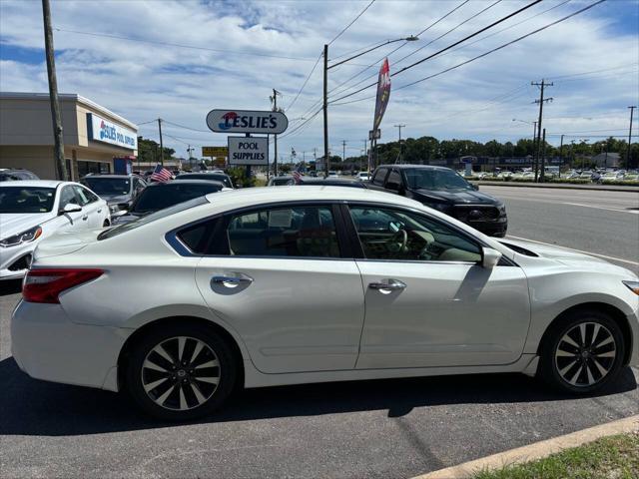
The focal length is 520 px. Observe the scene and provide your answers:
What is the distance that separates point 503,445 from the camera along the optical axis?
3.21m

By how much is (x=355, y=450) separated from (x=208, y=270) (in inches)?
57.2

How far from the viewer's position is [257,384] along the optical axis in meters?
3.49

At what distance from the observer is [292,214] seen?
367cm

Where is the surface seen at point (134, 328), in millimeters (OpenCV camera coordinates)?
(-1161, 560, 3229)

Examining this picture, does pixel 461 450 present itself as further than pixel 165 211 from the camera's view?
No

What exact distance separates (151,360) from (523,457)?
233 centimetres

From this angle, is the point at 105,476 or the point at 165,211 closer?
the point at 105,476

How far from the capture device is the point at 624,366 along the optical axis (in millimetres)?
3945

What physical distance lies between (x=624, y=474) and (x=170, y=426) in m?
2.68

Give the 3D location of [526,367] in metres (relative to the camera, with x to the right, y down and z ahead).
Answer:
(1.54, 0.95, 3.82)

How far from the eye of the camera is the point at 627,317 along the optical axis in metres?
3.85

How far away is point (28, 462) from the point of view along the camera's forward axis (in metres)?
2.97

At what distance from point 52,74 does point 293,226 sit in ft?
49.0

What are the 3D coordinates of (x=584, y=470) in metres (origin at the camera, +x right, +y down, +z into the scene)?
(1.41, 1.23, 2.73)

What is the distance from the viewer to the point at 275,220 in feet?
12.0

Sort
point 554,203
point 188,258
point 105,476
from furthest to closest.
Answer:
point 554,203 → point 188,258 → point 105,476

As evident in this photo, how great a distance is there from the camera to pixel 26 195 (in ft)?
26.5

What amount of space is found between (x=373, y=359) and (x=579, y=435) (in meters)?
1.34

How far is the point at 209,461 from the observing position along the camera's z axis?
3.01 metres

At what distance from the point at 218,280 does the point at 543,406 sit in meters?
2.50

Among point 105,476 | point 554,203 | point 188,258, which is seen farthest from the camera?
point 554,203
